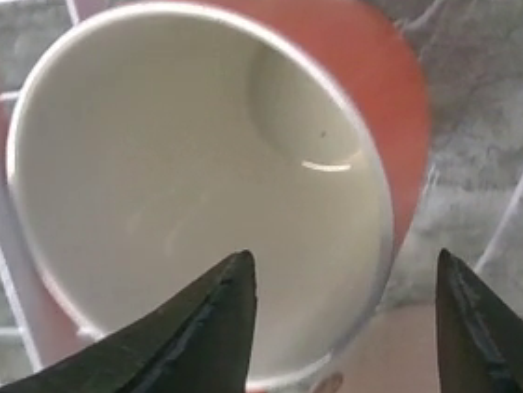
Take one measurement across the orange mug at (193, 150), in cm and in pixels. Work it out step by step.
Real span: about 7.9 cm
Opposite edges: (24, 82), (402, 234)
Span in the image = sqrt((402 - 24)^2 + (234 - 82)^2) = 407 px
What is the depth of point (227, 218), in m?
0.200
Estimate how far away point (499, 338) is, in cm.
9.8
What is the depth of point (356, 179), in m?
0.230
